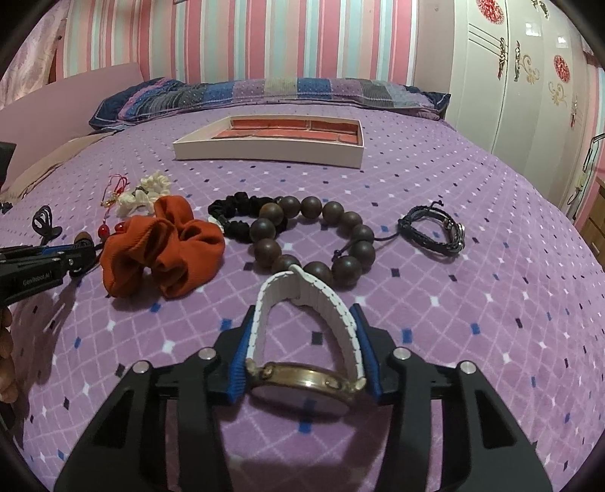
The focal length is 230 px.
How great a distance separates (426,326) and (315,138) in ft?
1.383

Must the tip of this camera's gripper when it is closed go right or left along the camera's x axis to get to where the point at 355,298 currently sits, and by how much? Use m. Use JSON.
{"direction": "right", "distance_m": 0.031}

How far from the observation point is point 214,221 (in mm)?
192

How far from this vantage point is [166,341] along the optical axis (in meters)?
0.111

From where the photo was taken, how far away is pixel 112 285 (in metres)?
0.109

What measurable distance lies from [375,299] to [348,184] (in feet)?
0.583

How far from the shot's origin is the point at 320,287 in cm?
12.1

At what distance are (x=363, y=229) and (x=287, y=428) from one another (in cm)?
14.0

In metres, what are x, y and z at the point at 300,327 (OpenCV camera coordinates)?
(-0.002, 0.044, 0.125)

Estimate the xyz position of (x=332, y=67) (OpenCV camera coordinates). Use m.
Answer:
(0.217, -1.318, 1.315)

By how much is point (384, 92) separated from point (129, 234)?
1326mm

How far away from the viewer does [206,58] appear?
125.9cm

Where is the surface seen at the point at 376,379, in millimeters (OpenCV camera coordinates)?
(24, 43, 66)

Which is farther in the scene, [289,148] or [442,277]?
[289,148]

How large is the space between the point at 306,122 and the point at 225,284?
1.592 feet

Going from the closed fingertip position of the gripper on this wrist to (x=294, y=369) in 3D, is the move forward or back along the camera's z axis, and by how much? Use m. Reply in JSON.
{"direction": "back", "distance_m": 0.056}

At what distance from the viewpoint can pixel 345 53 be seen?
4.024ft

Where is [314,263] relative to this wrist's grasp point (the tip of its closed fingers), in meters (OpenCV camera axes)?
(0.006, -0.027, 0.012)

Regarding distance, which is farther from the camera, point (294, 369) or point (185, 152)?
point (185, 152)

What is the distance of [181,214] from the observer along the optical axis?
15.2 cm

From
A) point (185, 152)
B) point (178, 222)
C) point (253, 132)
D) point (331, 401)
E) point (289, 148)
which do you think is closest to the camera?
point (331, 401)

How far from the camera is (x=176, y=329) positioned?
118 mm

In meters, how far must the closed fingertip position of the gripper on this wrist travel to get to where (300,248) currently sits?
0.062

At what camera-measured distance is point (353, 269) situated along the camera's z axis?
0.460 ft

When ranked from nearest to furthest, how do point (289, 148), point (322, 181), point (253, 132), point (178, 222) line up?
point (178, 222) → point (322, 181) → point (289, 148) → point (253, 132)

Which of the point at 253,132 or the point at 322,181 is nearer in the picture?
the point at 322,181

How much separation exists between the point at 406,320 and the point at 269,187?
0.211m
